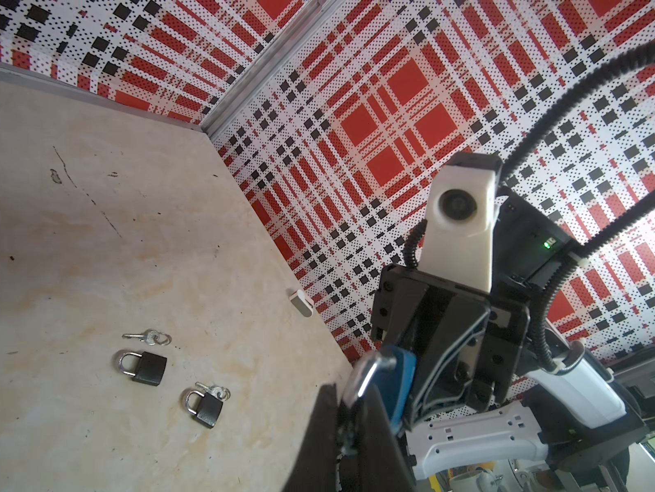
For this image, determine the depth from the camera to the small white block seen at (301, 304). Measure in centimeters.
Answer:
65.3
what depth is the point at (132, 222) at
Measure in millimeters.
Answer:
443
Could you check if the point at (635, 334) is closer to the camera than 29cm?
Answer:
no
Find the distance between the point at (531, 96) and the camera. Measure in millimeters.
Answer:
550
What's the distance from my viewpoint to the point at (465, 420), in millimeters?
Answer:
416
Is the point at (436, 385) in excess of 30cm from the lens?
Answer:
no
